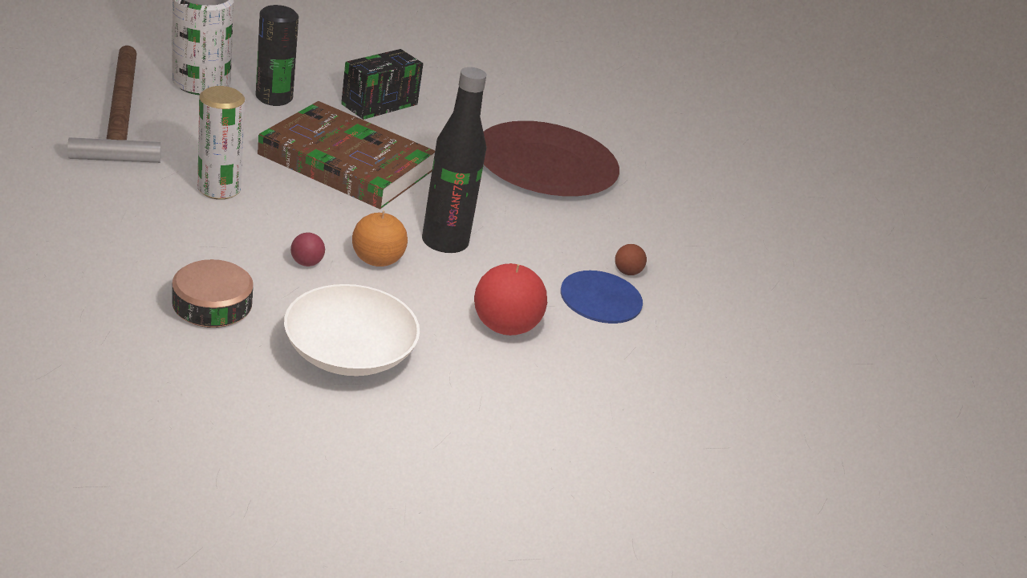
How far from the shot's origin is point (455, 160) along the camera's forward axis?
135.9 centimetres

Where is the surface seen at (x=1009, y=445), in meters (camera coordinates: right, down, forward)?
(0.566, 0.178, 1.321)

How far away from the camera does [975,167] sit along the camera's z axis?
190.5 cm

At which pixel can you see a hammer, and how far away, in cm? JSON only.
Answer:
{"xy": [118, 124], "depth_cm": 149.7}

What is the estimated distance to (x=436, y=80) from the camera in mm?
1815

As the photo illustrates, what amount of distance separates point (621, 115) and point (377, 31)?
1.427 ft

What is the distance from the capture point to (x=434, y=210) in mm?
1408

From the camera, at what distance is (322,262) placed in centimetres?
137.4

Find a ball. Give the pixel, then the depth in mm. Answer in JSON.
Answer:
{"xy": [307, 249], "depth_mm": 1336}

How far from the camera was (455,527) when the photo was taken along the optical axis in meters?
1.074

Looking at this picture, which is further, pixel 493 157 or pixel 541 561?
pixel 493 157

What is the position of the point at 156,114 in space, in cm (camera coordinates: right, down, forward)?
(-48.8, -23.8, 158.3)

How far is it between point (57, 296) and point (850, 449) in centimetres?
87.2

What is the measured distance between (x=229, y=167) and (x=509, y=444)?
1.702 feet

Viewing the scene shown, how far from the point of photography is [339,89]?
173.5 centimetres

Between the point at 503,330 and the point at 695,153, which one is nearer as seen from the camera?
the point at 503,330

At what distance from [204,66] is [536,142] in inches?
18.98

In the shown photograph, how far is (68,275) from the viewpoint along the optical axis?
50.06 inches

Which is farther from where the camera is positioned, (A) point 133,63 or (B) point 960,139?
(B) point 960,139
